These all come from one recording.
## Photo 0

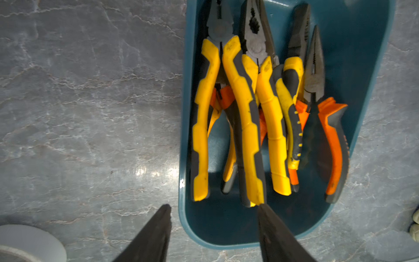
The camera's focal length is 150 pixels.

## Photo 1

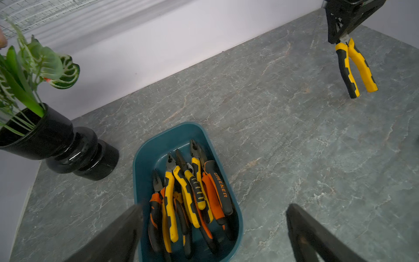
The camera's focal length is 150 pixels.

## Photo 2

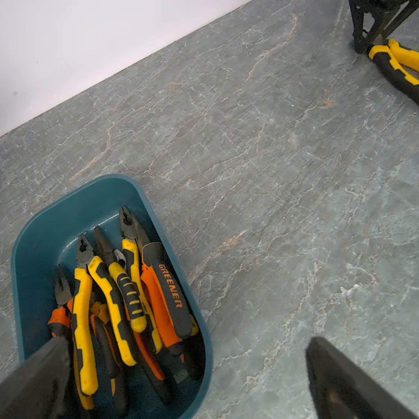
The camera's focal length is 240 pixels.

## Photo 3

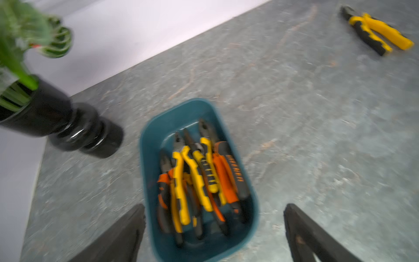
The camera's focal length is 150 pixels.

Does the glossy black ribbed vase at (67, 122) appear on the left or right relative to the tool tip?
Left

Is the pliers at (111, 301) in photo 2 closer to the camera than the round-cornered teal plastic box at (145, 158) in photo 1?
Yes

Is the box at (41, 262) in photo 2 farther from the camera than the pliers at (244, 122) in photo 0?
Yes

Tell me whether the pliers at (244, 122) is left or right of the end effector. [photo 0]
Right

